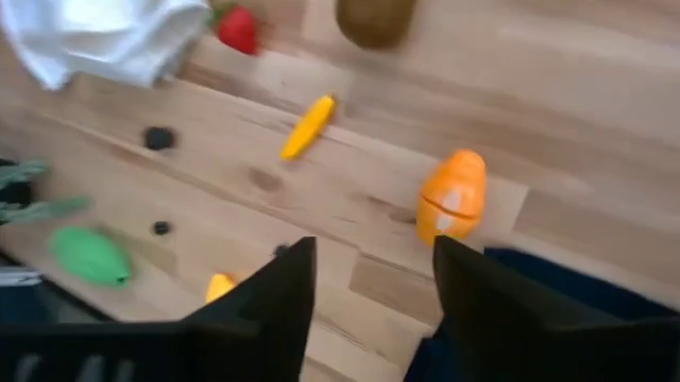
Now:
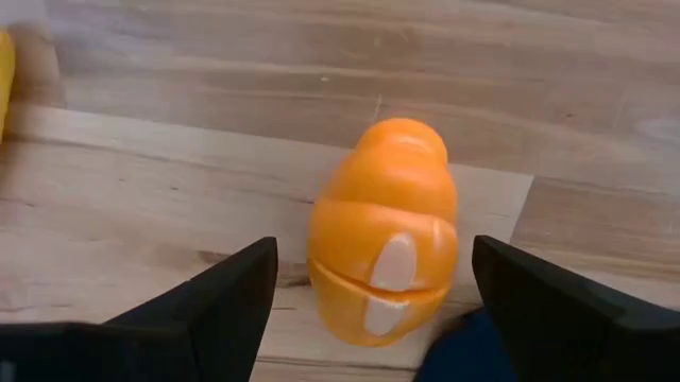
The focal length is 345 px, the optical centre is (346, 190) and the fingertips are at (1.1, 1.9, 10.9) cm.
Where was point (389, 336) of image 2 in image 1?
[445, 231]
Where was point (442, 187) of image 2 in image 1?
[479, 176]
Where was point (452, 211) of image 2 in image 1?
[480, 188]
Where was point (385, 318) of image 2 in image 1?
[445, 223]
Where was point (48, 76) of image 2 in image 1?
[339, 115]
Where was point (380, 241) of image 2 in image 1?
[449, 190]
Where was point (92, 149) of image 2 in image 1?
[345, 145]
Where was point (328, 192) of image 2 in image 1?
[432, 173]
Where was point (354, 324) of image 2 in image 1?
[432, 224]
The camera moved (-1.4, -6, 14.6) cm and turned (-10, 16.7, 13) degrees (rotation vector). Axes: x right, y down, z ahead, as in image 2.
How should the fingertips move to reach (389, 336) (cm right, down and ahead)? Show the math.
Match in image 1: (445, 231)
Lens distortion: small
Without the rotation = (445, 231) rotated by (10, -16.7, -13) degrees = (342, 159)
Parallax in y = 159 - 336 = -177 px
Pixels from centre = 159 - 190 = -31 px
Depth = (focal length * move down - pixels from centre * move ahead) / parallax = (345 * (-6) - (-31) * 14.6) / (-177) = (-2070 - (-452.6)) / (-177) = -1617.4 / (-177) = 9.1 cm
Right of the camera = (x - centre x) * depth / focal length = (389 - 346) * 9.1 / 345 = 1.1 cm
Down from the camera = (y - centre y) * depth / focal length = (336 - 190) * 9.1 / 345 = 3.9 cm
Offset = (right, down, depth) - fingertips = (1.1, 3.9, 9.1) - (1.1, 1.9, 10.9) = (0.0, 2.0, -1.8) cm
Between the fingers? maybe
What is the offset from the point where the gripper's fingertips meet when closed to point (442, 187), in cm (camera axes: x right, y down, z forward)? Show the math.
Match in image 1: (479, 176)
Lens distortion: small
Without the rotation = (479, 176) rotated by (10, -16.7, -13) degrees = (362, 100)
Parallax in y = 100 - 187 = -87 px
Pixels from centre = 100 - 190 = -90 px
Depth = (focal length * move down - pixels from centre * move ahead) / parallax = (345 * (-6) - (-90) * 14.6) / (-87) = (-2070 - (-1314)) / (-87) = -756 / (-87) = 8.7 cm
Right of the camera = (x - centre x) * depth / focal length = (442 - 346) * 8.7 / 345 = 2.4 cm
Down from the camera = (y - centre y) * depth / focal length = (187 - 190) * 8.7 / 345 = -0.1 cm
Offset = (right, down, depth) - fingertips = (2.4, -0.1, 8.7) - (1.1, 1.9, 10.9) = (1.3, -2.0, -2.2) cm
Between the fingers? no
